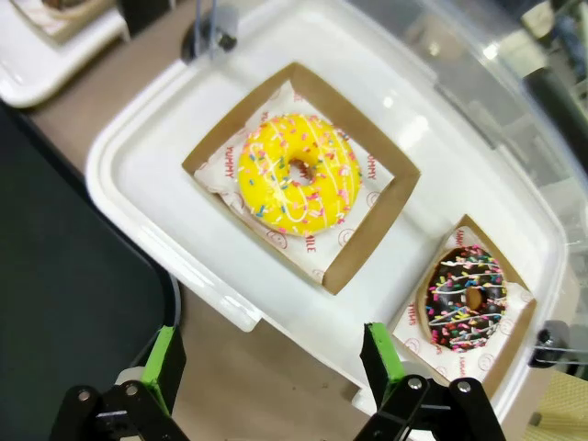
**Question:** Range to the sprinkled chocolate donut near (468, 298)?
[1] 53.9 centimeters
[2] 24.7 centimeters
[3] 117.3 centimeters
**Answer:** 2

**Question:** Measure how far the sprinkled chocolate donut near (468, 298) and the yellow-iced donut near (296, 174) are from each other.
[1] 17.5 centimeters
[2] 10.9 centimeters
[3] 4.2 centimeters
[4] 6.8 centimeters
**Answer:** 1

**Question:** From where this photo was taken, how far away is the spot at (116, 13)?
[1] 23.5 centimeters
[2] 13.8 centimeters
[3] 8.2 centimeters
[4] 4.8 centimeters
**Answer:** 1

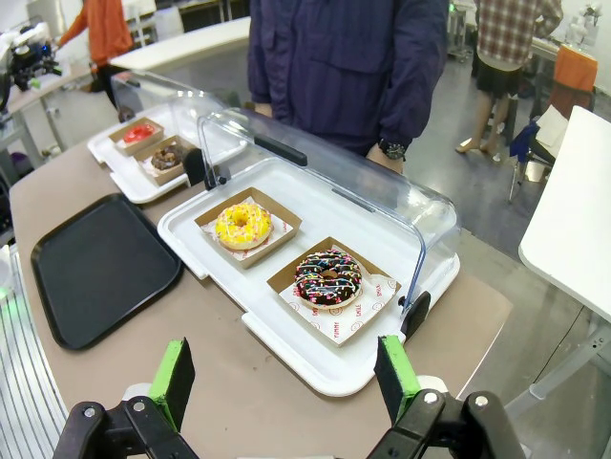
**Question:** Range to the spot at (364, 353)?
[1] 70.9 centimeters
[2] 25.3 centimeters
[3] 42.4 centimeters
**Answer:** 3

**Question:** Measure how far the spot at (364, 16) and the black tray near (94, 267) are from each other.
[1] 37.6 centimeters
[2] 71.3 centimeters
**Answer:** 2

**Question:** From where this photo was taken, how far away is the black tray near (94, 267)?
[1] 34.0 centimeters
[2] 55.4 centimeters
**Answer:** 2

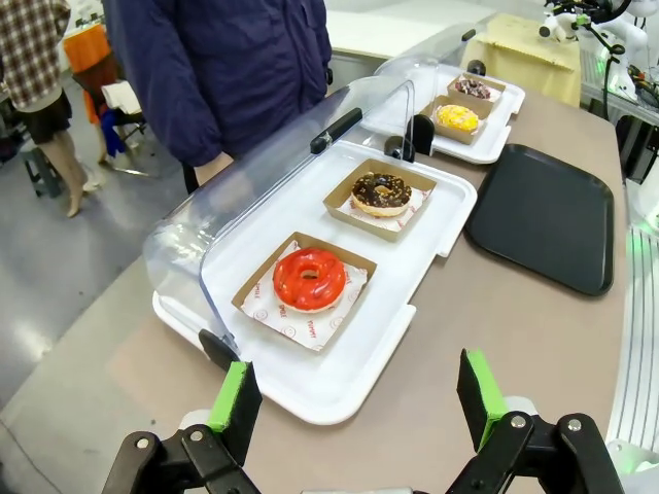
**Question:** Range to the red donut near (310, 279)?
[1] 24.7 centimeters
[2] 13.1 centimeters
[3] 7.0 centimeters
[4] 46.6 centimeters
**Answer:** 4

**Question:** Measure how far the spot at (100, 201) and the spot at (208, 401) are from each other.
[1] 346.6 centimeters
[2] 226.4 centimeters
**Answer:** 2

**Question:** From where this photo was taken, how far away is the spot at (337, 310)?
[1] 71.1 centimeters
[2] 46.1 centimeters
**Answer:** 2

